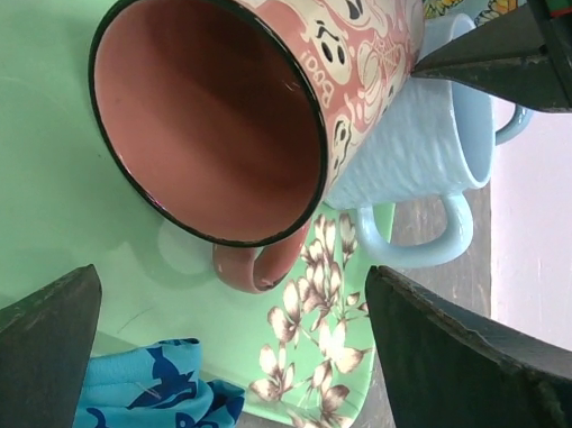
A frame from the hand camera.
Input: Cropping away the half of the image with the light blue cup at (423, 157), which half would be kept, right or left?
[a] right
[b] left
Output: [b] left
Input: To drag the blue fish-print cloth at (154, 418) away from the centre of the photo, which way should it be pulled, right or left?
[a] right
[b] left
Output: [b] left
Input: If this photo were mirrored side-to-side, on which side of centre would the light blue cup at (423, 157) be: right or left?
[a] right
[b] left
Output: [b] left
